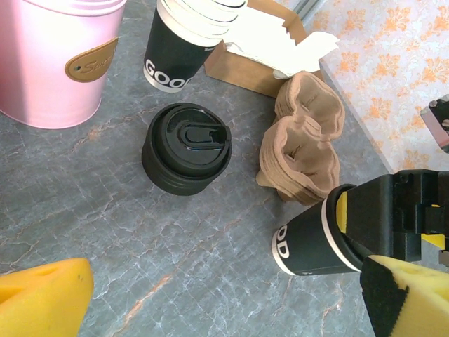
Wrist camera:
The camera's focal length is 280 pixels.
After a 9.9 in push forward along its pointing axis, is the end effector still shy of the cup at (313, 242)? no
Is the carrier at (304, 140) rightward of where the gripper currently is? yes
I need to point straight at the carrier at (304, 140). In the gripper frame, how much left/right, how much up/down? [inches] 4.3 in to the right / 2.3 in down
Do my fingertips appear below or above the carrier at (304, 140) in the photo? below
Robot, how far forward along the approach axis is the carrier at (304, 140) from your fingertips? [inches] 11.4 in
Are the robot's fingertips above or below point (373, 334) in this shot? above
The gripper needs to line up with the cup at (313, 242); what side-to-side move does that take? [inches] 3.5 in to the right
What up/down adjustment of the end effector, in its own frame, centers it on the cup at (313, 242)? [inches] 4.4 in down
